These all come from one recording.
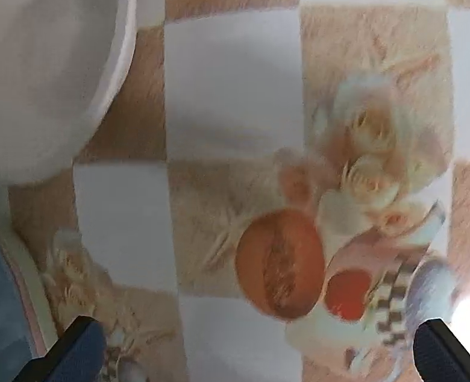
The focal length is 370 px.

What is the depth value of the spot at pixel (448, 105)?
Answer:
16.0 cm
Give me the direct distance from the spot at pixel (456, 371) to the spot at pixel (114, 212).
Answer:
20.7 cm
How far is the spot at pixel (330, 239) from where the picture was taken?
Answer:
18.9 cm
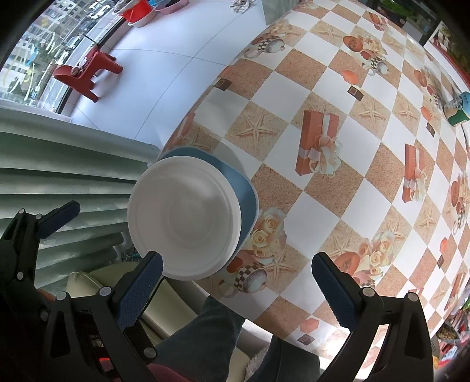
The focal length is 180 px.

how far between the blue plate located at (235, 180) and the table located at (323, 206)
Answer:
11.5 cm
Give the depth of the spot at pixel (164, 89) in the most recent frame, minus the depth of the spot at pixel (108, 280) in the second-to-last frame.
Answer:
64.2 cm
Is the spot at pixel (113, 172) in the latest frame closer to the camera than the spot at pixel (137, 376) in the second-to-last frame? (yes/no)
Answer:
No
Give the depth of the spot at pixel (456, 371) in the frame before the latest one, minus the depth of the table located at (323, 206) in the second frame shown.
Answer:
-14.2 cm
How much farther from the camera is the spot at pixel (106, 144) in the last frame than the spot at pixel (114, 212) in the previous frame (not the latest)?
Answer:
25.2 cm
